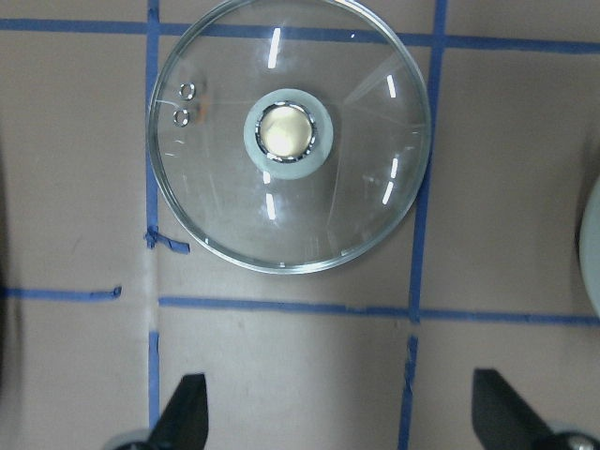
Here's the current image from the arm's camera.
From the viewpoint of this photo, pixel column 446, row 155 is 37.4 centimetres away.
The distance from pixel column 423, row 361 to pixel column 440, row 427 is 6.8 centimetres.
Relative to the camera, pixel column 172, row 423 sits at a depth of 11.5 centimetres.
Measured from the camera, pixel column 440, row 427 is 41.0 centimetres away.
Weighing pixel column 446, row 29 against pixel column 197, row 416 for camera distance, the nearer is pixel column 197, row 416.
